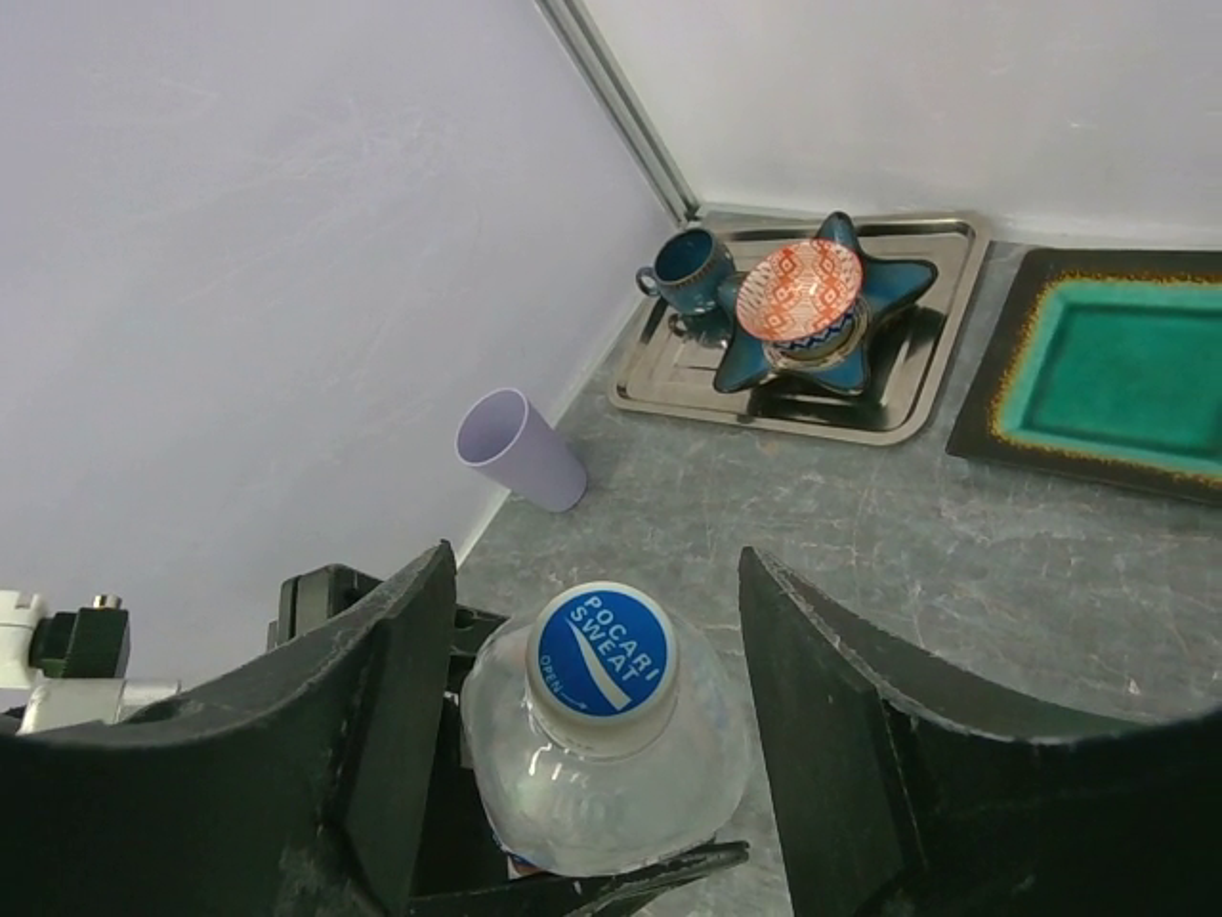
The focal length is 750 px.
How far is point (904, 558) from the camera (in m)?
0.57
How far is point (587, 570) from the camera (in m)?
0.73
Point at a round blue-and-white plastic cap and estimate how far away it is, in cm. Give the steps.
Location: (600, 650)
Edges: (603, 581), (603, 753)
Apparent size = 753 - 581 = 172 px
Actual size ≈ 3.4 cm
Depth = focal length × actual size / apparent size = 750 × 3.4 / 172 = 14.8 cm
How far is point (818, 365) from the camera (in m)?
0.68
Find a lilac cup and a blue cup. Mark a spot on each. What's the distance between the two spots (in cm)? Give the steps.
Lilac cup: at (506, 440), depth ≈ 75.3 cm
Blue cup: at (694, 262), depth ≈ 81.6 cm
Gap across the image ≈ 27.7 cm
Depth gap = 81.6 - 75.3 = 6.3 cm
Distance = √(gap across the image² + depth gap²) = √(27.7² + 6.3²) = 28.4 cm
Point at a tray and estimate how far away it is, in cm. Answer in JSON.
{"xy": [1096, 386], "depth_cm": 55.1}
